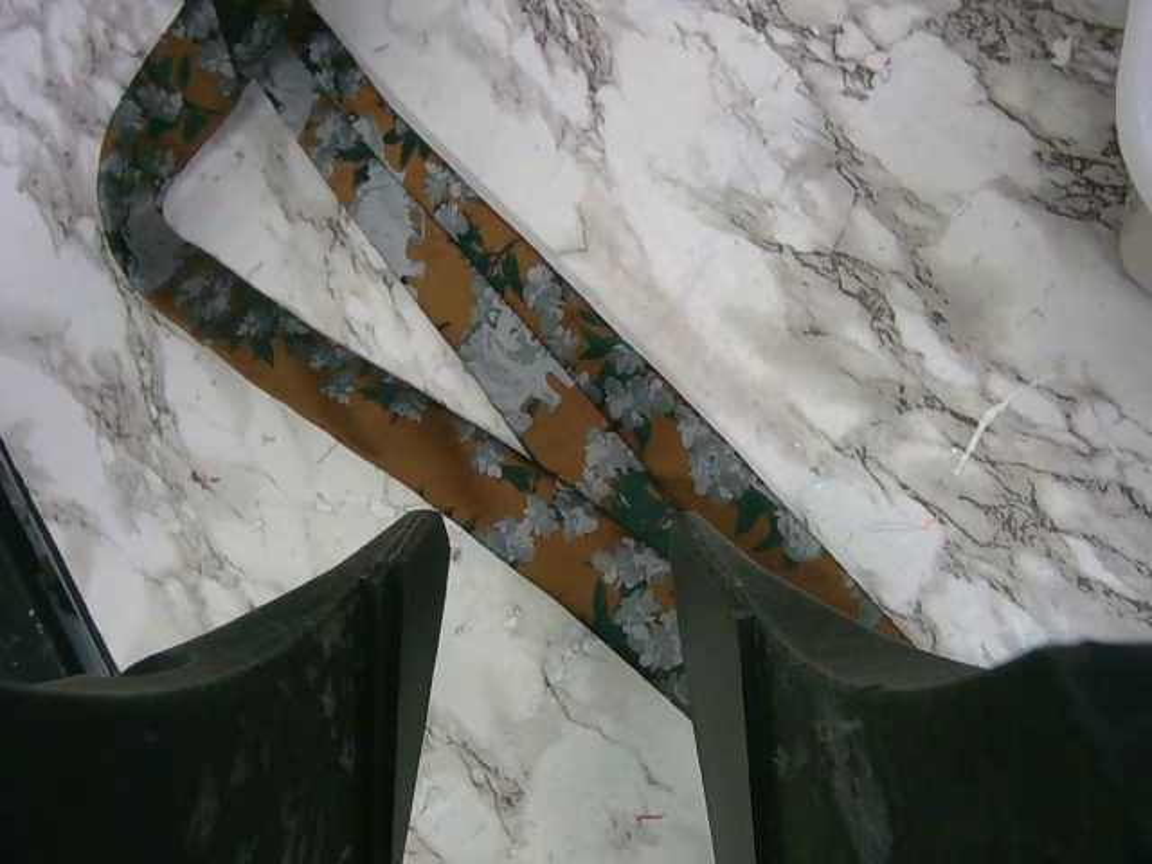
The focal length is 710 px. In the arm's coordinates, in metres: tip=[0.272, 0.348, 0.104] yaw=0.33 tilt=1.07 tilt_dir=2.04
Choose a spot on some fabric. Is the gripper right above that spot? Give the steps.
Fabric: at (573, 512)
Where the gripper would land: (627, 541)
Offset right in the picture ≈ -0.018 m
Offset up in the picture ≈ 0.010 m
Picture right, in the arm's axes = (cos(yaw), sin(yaw)) = (cos(0.33), sin(0.33)) = (0.946, 0.324)
Picture up, in the arm's axes = (-sin(yaw), cos(yaw)) = (-0.324, 0.946)
Move = offset right × picture right + offset up × picture up = -0.018 × (0.946, 0.324) + 0.010 × (-0.324, 0.946) = (-0.020, 0.004) m
Target = tip + move = (0.272, 0.348) + (-0.020, 0.004) = (0.252, 0.352) m
Length of the move = √((-0.020)² + 0.004²) = 0.02040 m
Lined up (within 0.02 m)? 0.02040 ≥ 0.02, so no
